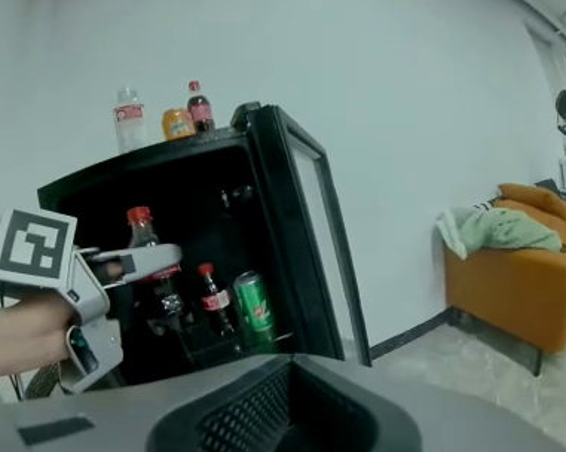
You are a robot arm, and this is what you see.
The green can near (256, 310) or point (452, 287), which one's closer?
The green can near (256, 310)

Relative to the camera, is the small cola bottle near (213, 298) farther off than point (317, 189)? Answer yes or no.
No

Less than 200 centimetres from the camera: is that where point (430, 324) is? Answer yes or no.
Yes

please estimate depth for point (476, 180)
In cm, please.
105.3 centimetres

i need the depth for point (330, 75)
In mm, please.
908 millimetres

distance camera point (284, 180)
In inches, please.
12.2 inches

